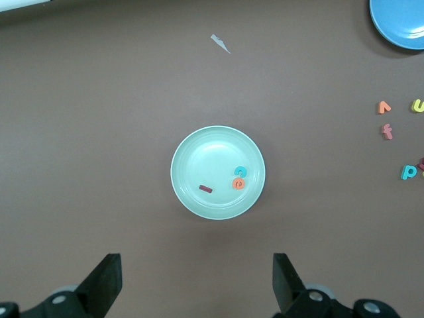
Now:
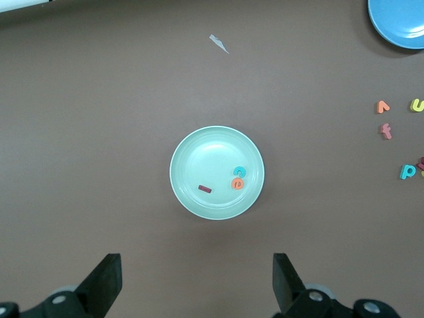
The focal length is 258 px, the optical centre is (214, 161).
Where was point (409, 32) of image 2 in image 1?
[410, 32]
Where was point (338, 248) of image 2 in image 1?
[338, 248]
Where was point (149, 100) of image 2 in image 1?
[150, 99]
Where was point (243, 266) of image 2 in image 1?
[244, 266]
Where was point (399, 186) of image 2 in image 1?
[399, 187]
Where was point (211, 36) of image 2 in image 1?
[212, 36]
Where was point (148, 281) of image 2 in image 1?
[148, 281]
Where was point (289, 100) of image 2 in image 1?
[291, 100]
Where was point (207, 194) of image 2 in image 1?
[207, 194]
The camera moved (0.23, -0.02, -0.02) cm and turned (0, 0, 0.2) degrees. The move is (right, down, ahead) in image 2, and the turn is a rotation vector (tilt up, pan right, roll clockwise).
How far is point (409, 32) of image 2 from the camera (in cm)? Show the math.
Same point in image 1: (410, 32)
Lens distortion: small
With the camera's turn undone = (410, 32) rotated by (0, 0, -0.2) degrees = (410, 31)
Shift in x = 410 - 409 = 1 px, too small to triangulate
Depth ≈ 51.5 cm
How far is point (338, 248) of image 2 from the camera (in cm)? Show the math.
Same point in image 1: (338, 248)
Lens distortion: small
With the camera's turn undone = (338, 248) rotated by (0, 0, -0.2) degrees = (338, 248)
Shift in x = 338 - 338 = 0 px, too small to triangulate
Depth ≈ 56.2 cm
